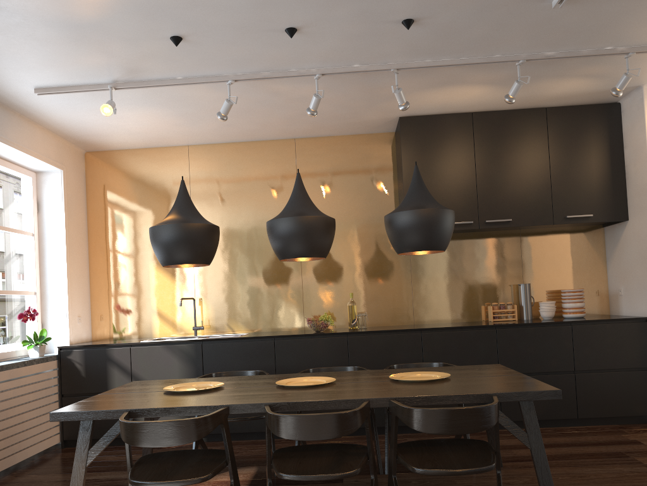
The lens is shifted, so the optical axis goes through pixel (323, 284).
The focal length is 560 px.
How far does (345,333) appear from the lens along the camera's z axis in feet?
15.7

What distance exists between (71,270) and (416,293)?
3.29m

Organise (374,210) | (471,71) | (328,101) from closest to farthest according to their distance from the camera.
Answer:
(471,71) → (328,101) → (374,210)

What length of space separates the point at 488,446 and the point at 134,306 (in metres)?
3.96

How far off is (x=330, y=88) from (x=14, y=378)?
11.2ft

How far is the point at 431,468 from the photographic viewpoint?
250 centimetres

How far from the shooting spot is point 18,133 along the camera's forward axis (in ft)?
14.8

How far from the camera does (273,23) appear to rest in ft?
10.7

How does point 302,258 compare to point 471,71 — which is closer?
point 302,258

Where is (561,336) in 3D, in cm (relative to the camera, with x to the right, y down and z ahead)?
(200, 43, 469)

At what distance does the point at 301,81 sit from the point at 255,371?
7.14 ft

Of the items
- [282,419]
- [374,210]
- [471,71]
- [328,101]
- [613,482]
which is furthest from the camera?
[374,210]

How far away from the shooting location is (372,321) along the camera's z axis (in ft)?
17.9

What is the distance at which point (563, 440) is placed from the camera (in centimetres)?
428

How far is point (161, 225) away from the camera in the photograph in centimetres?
316

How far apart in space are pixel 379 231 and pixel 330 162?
83cm

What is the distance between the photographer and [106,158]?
5.63 m

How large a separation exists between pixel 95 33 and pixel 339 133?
8.74 ft

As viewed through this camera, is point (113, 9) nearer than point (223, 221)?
Yes

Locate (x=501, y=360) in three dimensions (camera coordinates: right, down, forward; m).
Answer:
(1.50, 0.63, 4.71)

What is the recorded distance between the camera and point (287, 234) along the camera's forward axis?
3.13 metres

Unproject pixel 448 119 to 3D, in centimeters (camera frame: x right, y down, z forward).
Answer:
(112, -148, 502)

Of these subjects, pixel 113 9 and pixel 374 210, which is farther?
pixel 374 210
